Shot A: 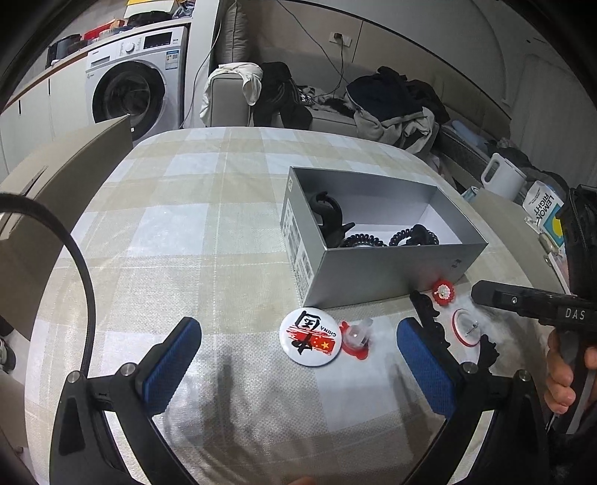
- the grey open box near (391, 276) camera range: 0.16 m
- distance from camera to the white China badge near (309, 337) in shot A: 0.14 m
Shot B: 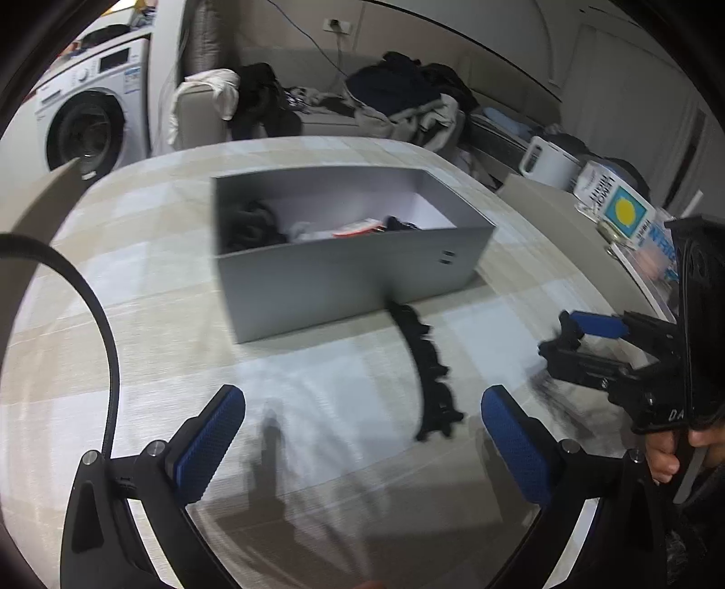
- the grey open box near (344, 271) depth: 0.15 m
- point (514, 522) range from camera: 0.10 m
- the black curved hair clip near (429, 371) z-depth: 0.16 m
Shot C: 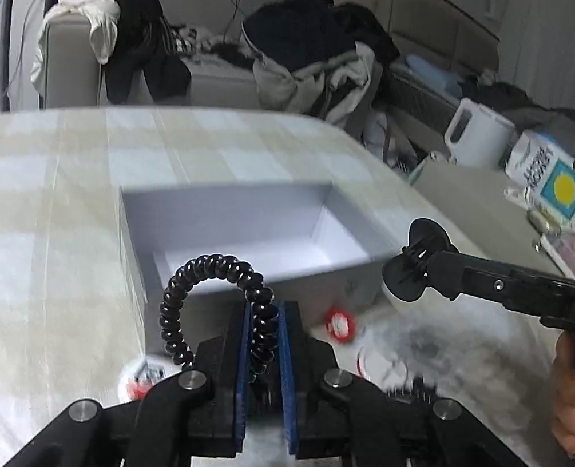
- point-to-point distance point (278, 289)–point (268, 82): 1.14 m
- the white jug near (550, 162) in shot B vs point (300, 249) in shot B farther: The white jug near (550, 162) in shot B
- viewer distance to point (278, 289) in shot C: 0.20 m
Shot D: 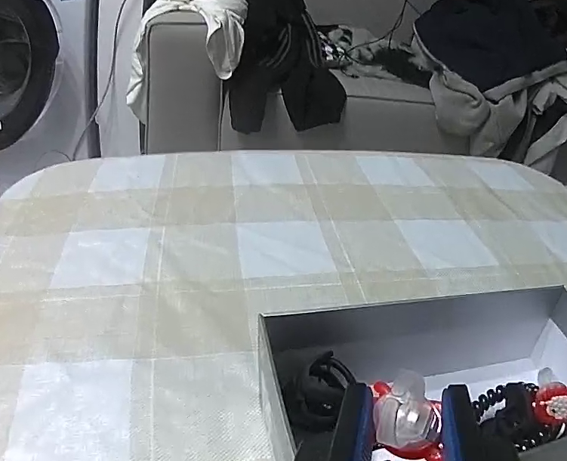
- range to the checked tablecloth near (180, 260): 0.35 m
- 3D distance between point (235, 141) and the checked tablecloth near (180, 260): 0.79 m
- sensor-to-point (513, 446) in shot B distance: 0.08 m
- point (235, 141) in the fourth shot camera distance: 1.10 m
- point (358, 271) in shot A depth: 0.14 m
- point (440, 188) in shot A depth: 0.41 m
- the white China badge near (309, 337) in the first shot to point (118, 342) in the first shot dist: 0.14 m
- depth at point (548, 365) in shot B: 0.14 m
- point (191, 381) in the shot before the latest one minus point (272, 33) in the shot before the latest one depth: -1.16 m
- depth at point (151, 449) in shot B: 0.06 m
